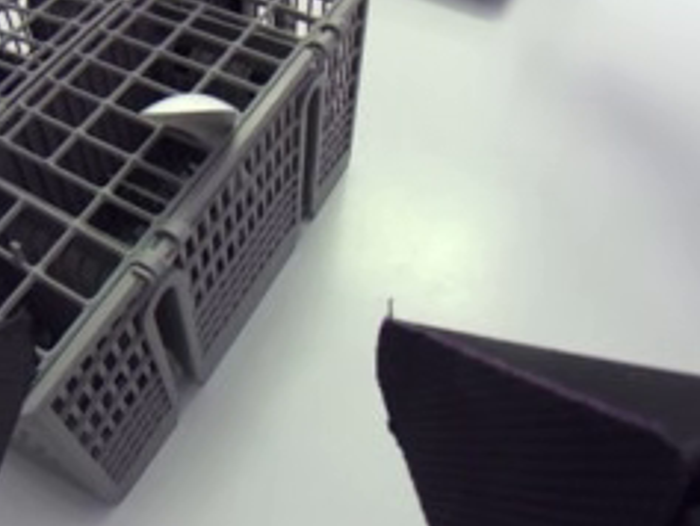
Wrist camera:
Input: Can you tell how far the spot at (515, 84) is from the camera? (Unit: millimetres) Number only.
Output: 393
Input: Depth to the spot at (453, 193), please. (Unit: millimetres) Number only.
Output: 342
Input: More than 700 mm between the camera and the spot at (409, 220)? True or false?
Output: false
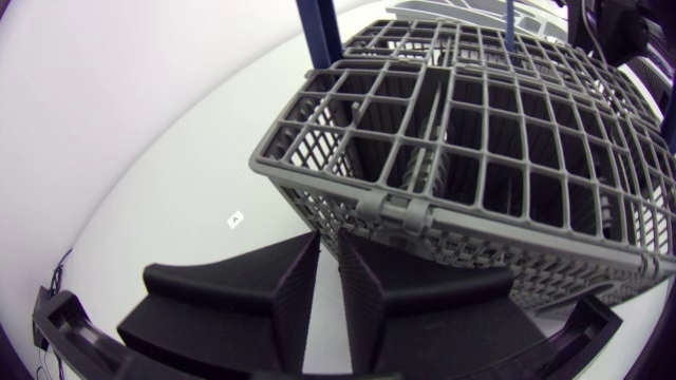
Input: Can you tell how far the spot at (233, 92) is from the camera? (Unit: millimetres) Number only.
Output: 432
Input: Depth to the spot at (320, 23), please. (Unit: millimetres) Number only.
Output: 100
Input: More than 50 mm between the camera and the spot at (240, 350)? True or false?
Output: false
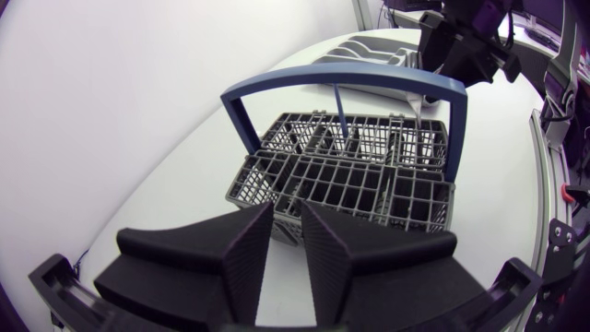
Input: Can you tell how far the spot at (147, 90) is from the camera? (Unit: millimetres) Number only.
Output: 501
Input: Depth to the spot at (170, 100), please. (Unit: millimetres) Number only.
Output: 565
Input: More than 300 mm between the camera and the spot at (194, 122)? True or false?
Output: true
